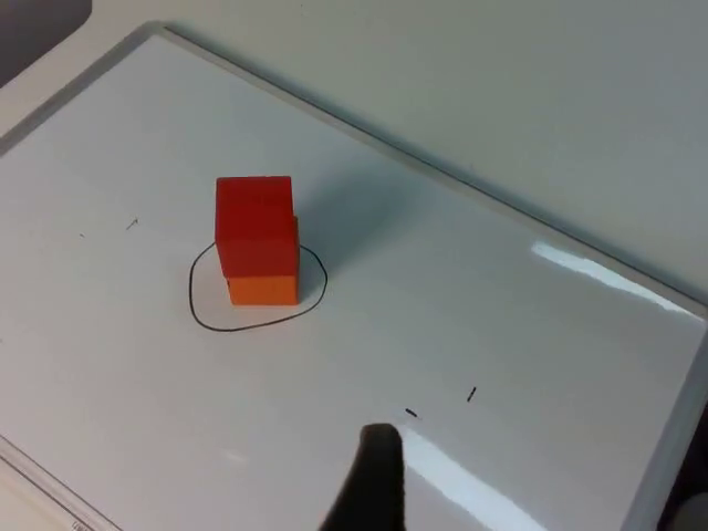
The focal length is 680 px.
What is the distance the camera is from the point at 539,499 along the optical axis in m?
0.451

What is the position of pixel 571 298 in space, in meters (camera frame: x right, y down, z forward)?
(0.168, 0.016, 0.536)

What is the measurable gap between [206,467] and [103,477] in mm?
66

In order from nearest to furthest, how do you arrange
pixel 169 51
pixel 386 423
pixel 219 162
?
pixel 386 423
pixel 219 162
pixel 169 51

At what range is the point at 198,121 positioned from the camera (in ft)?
2.019

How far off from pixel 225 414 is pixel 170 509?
69 mm

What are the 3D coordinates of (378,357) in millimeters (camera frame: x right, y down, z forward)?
(16, 59, 499)

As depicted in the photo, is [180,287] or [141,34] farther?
[141,34]

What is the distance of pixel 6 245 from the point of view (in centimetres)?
53.7

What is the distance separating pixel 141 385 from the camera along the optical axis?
48.1 cm

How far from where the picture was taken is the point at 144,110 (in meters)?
0.620

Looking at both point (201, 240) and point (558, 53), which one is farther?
point (558, 53)

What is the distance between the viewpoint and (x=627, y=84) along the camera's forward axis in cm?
67.1

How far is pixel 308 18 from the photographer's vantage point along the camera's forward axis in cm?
70.8

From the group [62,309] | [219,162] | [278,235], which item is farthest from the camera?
[219,162]

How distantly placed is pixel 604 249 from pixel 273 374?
0.292 metres

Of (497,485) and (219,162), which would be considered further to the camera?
(219,162)

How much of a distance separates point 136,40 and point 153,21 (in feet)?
0.127

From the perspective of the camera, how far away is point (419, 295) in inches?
20.85

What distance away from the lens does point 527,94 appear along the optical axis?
66.0 centimetres

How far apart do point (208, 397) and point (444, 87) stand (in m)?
0.376

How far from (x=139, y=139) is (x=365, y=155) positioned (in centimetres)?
19.9

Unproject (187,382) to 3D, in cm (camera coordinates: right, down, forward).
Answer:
(-12.1, 7.4, 48.3)
